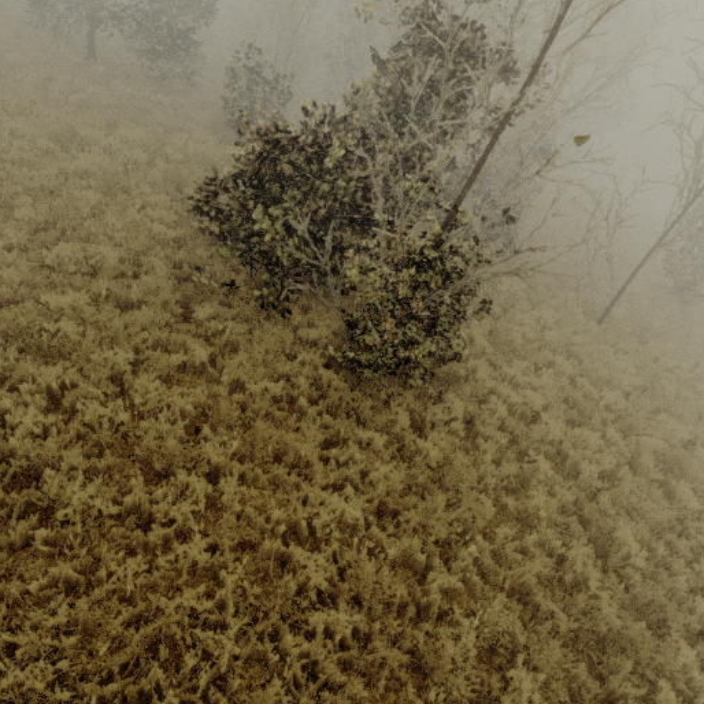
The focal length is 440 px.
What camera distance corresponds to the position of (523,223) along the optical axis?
2059cm

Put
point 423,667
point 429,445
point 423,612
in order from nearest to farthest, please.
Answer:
1. point 423,667
2. point 423,612
3. point 429,445

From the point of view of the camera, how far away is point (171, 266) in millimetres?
8801

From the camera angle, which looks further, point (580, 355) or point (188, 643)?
point (580, 355)

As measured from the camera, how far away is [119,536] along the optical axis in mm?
4983

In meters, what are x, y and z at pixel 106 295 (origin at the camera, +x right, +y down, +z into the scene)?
(-4.42, -1.06, 7.99)

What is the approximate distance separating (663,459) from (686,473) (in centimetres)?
46

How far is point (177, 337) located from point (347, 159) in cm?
475

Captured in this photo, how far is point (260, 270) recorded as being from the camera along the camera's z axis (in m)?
9.68

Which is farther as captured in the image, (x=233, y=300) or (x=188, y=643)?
(x=233, y=300)

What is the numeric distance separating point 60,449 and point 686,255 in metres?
22.6

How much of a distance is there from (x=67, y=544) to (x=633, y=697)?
671 centimetres

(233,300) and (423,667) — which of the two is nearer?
(423,667)

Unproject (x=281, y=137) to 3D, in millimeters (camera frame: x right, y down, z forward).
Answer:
(-1081, -3319, 6553)

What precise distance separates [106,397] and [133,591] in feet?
8.41

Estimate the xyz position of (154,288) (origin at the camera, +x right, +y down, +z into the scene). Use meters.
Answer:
(-3.53, -1.17, 7.90)

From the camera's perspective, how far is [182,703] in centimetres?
415

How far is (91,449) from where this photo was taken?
559 centimetres

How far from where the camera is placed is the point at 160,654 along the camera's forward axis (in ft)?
13.4

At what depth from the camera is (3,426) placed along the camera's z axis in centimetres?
562

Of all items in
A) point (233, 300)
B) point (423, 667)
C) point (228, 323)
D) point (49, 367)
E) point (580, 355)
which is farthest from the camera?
point (580, 355)

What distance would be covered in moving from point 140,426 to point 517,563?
523cm

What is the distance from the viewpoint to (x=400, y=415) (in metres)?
7.20
